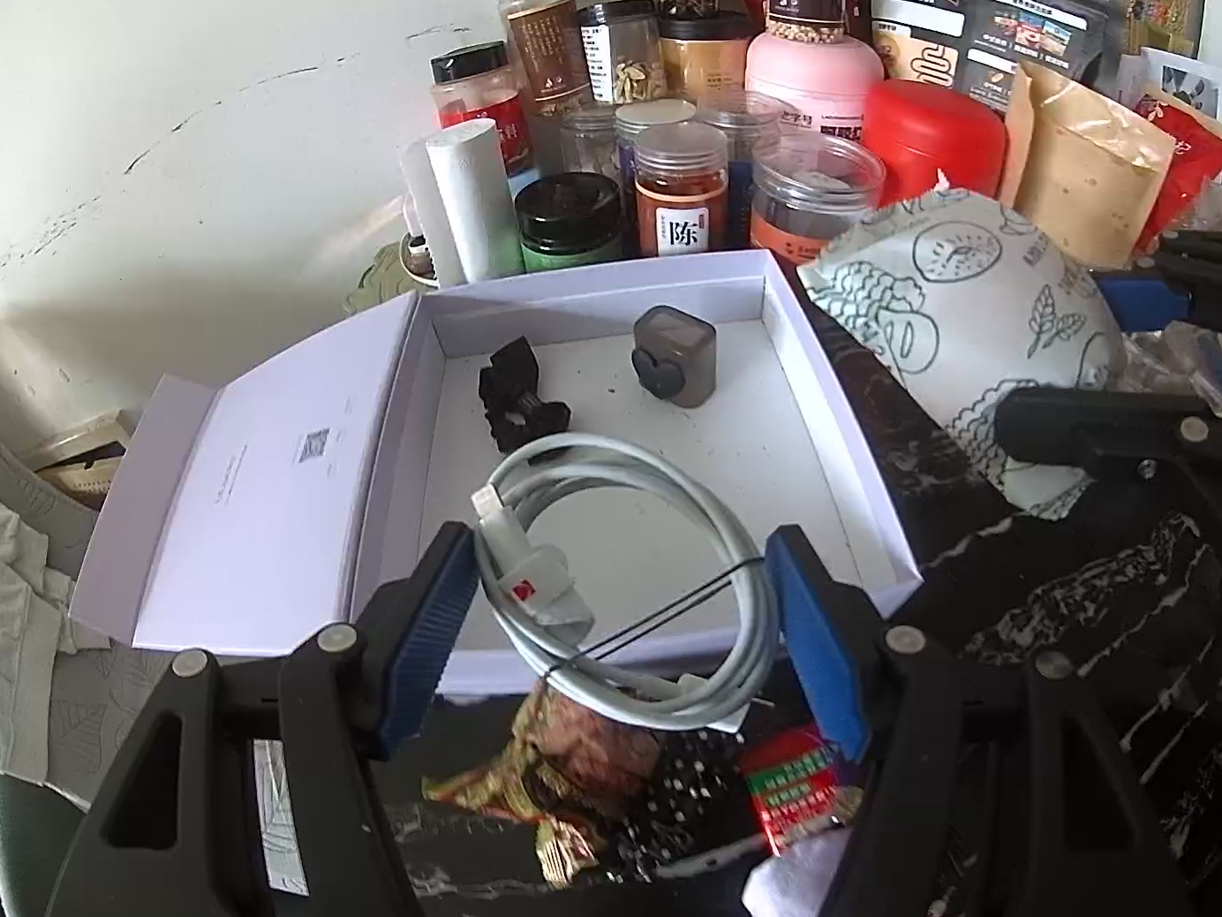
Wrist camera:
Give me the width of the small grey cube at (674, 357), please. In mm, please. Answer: 47mm
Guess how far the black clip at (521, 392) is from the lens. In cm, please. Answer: 31.2cm
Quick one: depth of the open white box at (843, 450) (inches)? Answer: 9.5in
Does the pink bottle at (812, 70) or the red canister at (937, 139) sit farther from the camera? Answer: the pink bottle
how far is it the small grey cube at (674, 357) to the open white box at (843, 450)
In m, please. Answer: 0.101m
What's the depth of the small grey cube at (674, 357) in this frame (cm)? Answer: 28.8cm
